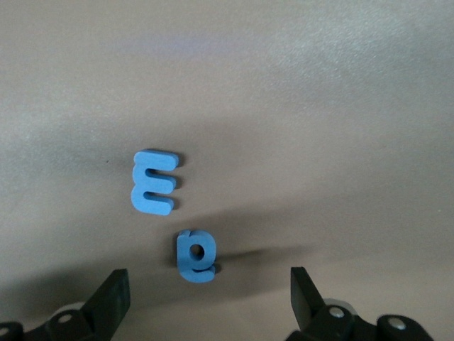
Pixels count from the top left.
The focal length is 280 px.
Prompt: Which ways, and how much each, should the gripper shift so its fingertips land on the small blue foam letter at (196, 268)?
Response: 9mm left / 0mm up / 4mm forward

